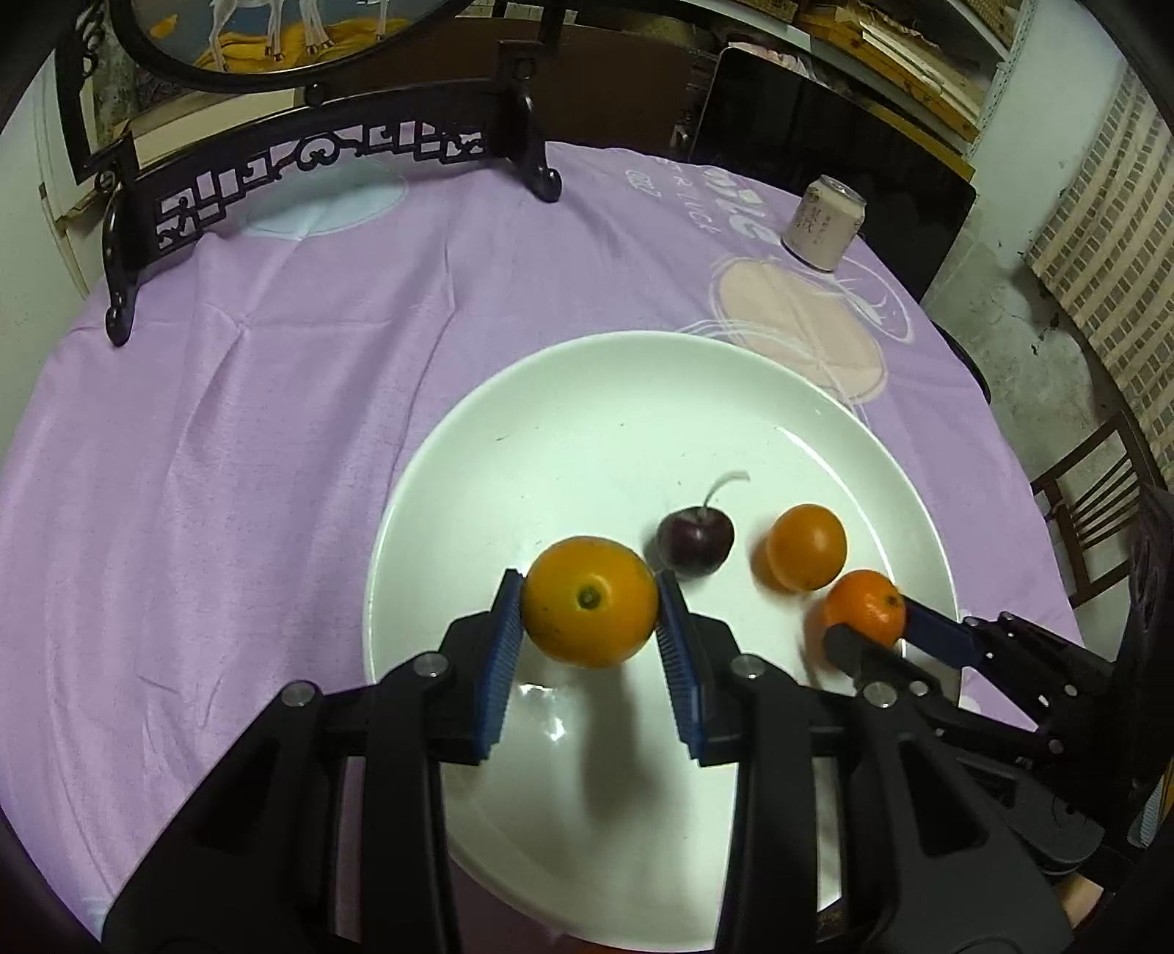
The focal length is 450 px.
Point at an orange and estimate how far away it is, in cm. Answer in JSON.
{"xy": [588, 594], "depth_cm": 9.8}
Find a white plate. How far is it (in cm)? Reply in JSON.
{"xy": [588, 820], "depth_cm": 11.7}
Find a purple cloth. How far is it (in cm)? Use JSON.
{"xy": [287, 352], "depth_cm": 20.0}
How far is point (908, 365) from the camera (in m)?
0.318
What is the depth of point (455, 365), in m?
0.212
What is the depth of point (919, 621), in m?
0.144
